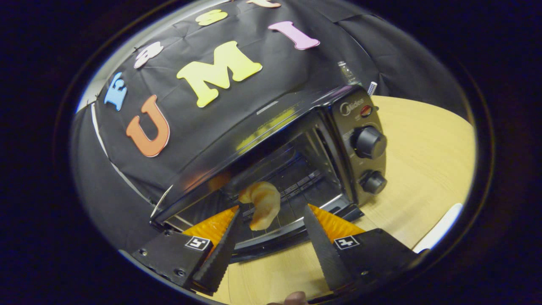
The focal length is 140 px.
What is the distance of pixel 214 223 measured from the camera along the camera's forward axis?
10.0 centimetres

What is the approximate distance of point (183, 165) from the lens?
1.911 feet

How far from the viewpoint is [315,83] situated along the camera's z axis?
0.548 meters

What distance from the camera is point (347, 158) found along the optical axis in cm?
13.1

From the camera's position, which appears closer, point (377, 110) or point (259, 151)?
point (259, 151)

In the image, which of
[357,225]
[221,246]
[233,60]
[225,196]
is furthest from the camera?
[233,60]

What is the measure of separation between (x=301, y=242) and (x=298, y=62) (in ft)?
2.487

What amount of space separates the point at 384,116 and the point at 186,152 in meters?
0.856

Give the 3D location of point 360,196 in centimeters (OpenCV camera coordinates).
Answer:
(14.3, 7.5, 17.5)

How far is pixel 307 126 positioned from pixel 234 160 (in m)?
0.072

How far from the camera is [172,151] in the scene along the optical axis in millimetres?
550

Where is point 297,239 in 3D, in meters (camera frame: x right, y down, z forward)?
(0.044, 0.169, 0.193)

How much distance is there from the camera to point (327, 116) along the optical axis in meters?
0.107

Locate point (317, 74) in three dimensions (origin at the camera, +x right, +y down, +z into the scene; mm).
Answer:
(226, -460, 532)

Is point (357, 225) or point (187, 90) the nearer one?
point (357, 225)

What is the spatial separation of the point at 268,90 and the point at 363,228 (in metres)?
0.630

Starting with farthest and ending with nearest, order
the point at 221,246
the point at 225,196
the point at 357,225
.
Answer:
the point at 225,196, the point at 357,225, the point at 221,246

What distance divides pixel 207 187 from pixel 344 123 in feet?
0.492

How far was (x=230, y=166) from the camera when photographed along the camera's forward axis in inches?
4.54

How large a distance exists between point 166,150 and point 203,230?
26.65 inches

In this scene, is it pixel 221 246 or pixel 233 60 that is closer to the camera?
pixel 221 246

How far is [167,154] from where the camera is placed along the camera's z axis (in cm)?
54.6

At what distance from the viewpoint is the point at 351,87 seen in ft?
0.328
